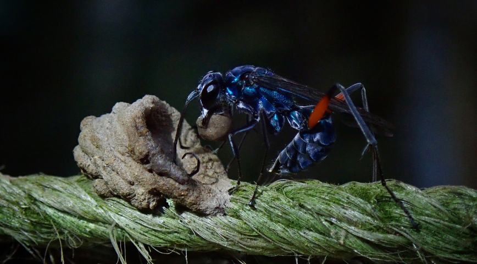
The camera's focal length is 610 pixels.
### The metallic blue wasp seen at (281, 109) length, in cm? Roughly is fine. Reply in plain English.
That's around 2 cm.

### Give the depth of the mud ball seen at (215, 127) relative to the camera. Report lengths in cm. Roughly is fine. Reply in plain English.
Somewhere near 6 cm.

